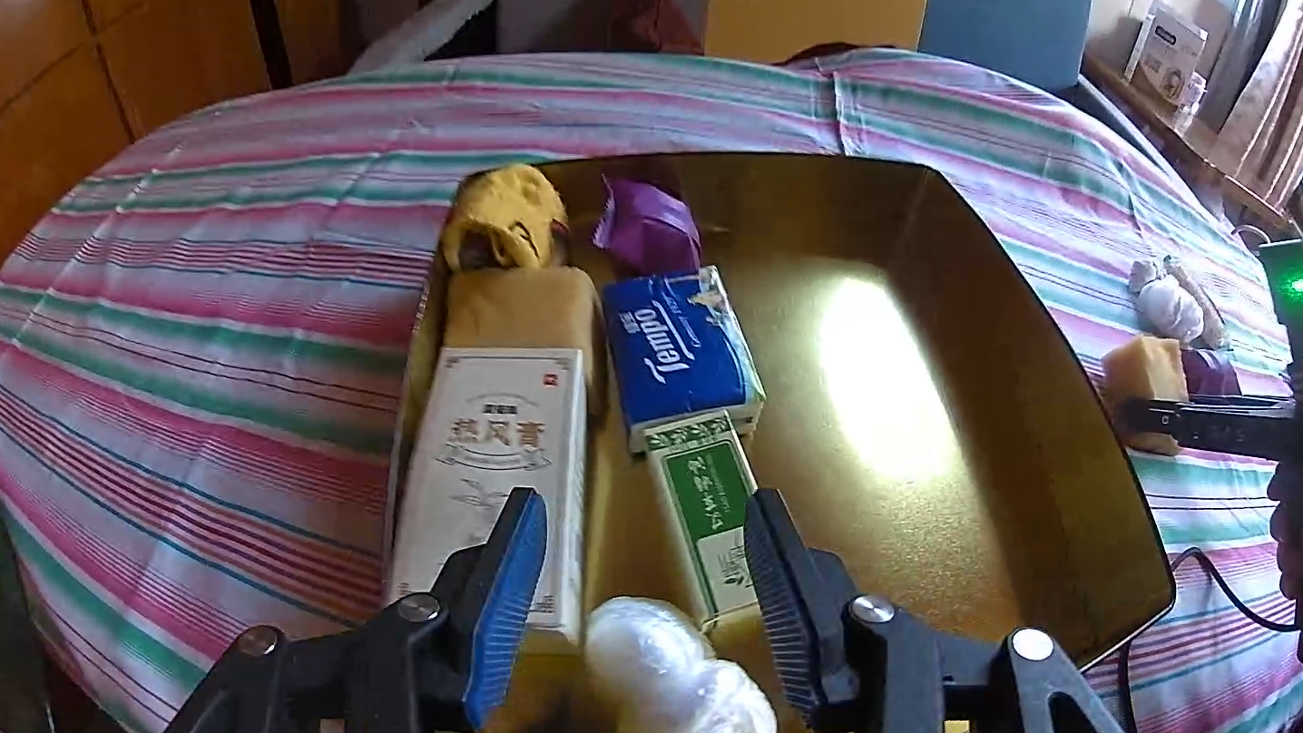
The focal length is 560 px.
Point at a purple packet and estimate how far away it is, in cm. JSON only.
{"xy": [648, 233], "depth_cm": 25.9}
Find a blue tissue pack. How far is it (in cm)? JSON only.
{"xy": [679, 347], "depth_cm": 21.9}
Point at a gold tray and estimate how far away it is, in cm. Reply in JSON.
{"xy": [935, 438], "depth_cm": 23.7}
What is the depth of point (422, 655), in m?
0.070
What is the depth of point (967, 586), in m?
0.191
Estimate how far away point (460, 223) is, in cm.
22.9
